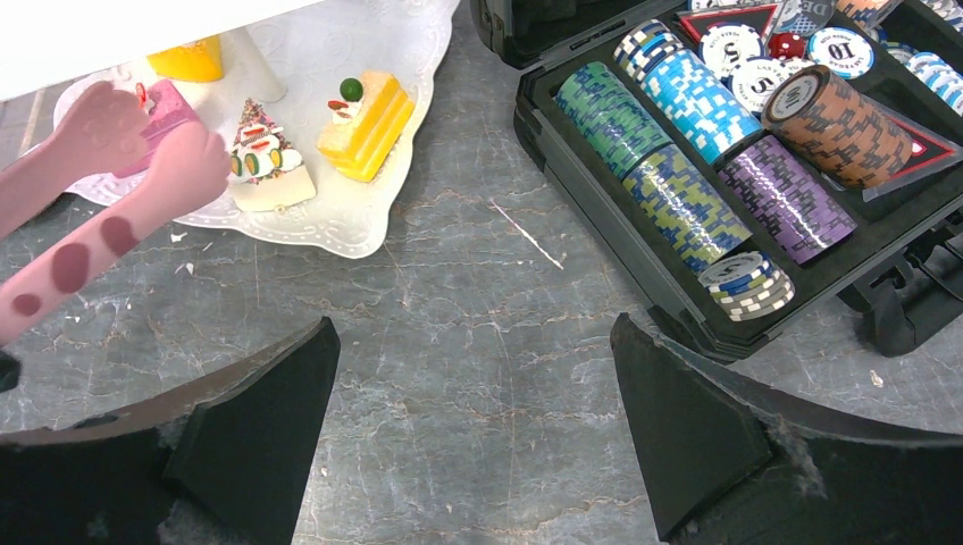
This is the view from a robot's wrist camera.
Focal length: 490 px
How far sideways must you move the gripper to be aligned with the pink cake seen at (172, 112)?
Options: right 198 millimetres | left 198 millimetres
left 198 millimetres

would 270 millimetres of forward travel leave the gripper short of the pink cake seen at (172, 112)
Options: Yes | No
No

